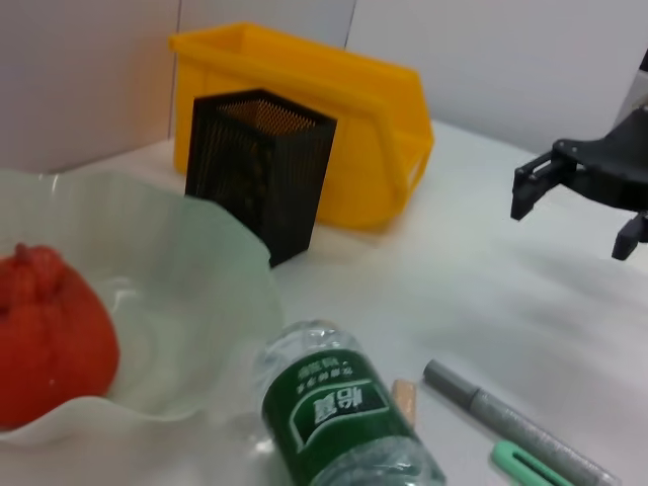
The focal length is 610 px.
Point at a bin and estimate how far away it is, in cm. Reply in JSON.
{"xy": [334, 112], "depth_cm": 48.0}
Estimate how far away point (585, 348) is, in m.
0.45
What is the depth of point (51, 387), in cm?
27.2
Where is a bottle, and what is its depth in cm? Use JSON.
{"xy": [340, 415], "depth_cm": 25.3}
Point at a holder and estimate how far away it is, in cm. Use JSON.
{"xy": [261, 172], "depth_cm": 39.7}
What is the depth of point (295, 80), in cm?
47.5
